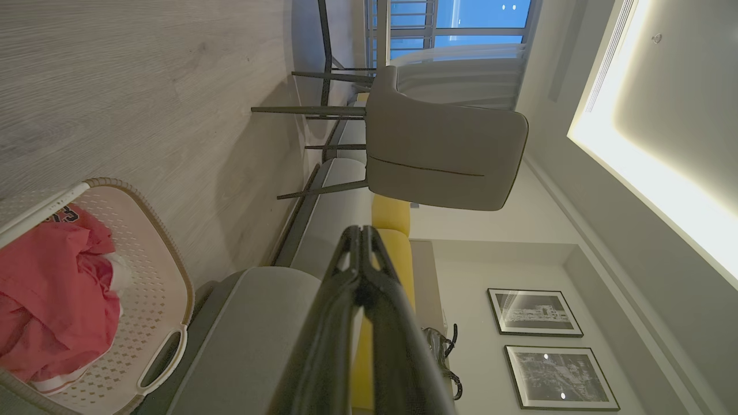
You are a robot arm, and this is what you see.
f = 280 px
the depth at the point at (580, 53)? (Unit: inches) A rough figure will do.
Estimated at 108 in.
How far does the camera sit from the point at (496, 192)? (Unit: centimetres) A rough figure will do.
The point at (496, 192) sits about 98 cm away.
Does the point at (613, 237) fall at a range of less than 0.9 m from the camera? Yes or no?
No.
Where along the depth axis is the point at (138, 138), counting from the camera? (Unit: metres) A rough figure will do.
Around 0.54 m.
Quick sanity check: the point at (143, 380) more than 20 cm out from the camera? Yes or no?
Yes.
